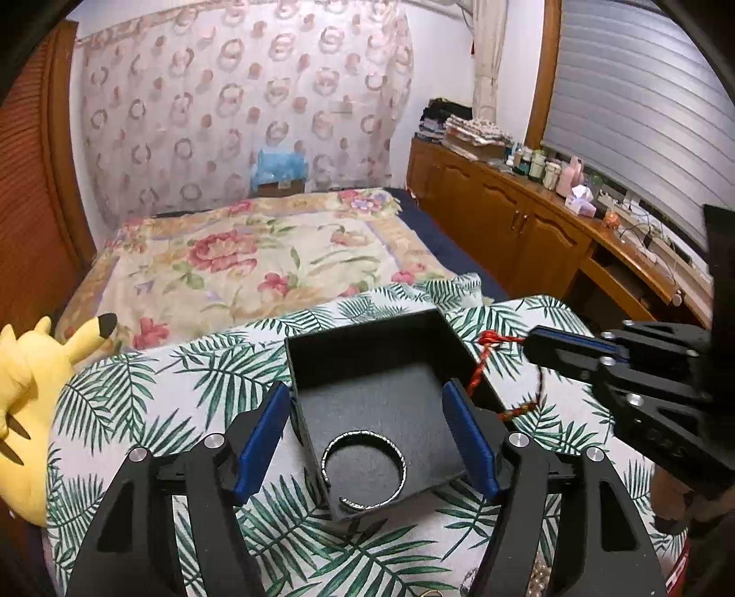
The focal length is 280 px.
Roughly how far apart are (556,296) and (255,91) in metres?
2.047

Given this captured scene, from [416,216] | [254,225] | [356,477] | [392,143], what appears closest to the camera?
[356,477]

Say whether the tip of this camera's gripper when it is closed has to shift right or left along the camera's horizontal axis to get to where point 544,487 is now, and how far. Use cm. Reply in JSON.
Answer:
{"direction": "right", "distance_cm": 4.6}

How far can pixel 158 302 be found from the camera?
65.2 centimetres

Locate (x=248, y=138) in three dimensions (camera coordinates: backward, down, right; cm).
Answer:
(-145.9, -112.7, -76.8)

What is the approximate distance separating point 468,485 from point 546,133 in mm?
1969

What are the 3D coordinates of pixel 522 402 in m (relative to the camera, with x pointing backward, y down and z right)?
(-0.235, 0.087, 0.152)

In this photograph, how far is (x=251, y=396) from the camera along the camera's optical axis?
217mm

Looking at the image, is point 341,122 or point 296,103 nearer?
point 296,103

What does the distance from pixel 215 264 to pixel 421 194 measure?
1.615 m

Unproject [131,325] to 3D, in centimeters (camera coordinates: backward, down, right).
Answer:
(-56.4, 3.5, -63.2)

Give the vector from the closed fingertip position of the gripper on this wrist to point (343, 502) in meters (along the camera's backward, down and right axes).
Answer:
(-0.030, 0.094, -0.016)

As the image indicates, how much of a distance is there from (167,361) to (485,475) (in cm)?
28.0

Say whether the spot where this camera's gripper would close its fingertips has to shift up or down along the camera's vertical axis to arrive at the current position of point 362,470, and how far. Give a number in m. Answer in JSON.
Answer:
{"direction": "down", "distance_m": 0.079}

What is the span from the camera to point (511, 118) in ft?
4.560

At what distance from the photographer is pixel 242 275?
2.565ft

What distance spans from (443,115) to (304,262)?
60.54 inches

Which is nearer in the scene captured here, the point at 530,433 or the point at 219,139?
the point at 530,433

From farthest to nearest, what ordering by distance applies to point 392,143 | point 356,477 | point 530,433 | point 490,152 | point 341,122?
1. point 392,143
2. point 341,122
3. point 490,152
4. point 530,433
5. point 356,477

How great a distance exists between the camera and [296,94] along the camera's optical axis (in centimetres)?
137.5

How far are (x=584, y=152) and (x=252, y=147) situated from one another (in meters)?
2.047

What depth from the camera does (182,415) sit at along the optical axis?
0.627ft

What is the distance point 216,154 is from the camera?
1.429 m

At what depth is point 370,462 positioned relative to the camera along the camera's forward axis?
186mm

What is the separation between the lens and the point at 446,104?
1502mm

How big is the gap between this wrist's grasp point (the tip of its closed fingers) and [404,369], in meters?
0.126

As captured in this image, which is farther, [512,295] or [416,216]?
[512,295]
